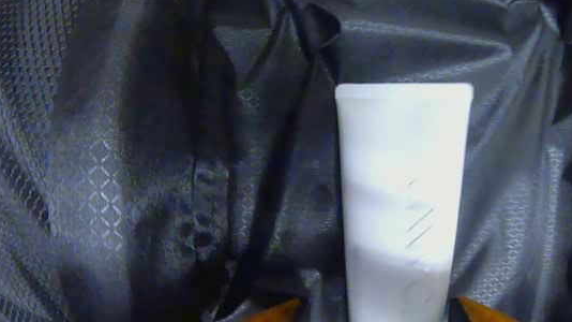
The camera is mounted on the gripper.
The distance between the camera and the spot at column 571, row 302 comes out to 121 millimetres.
distance from the spot at column 558, row 162 to the spot at column 419, row 66 is roughly 98 millimetres
The z-distance from the camera to the spot at column 345, row 76 is 133 millimetres.
The estimated depth of the spot at column 458, row 59 from the camera is 138 millimetres.
From the viewpoint of this photo, the spot at column 467, row 202 is 140 millimetres away.
